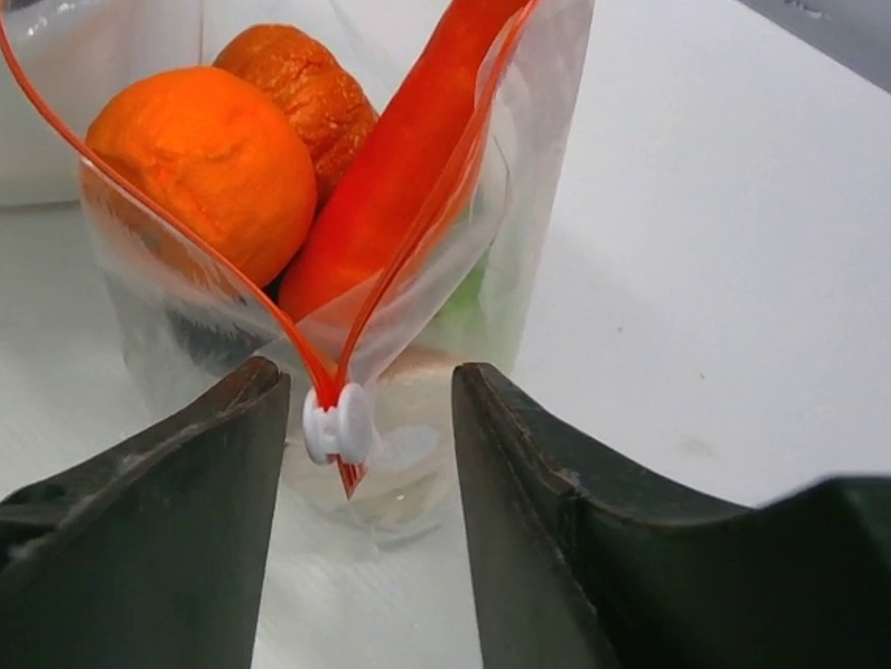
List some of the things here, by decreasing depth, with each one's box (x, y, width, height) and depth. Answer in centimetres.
orange fruit: [213, 23, 165, 182]; 21.9 cm
orange fruit: [86, 67, 231, 221]; 17.5 cm

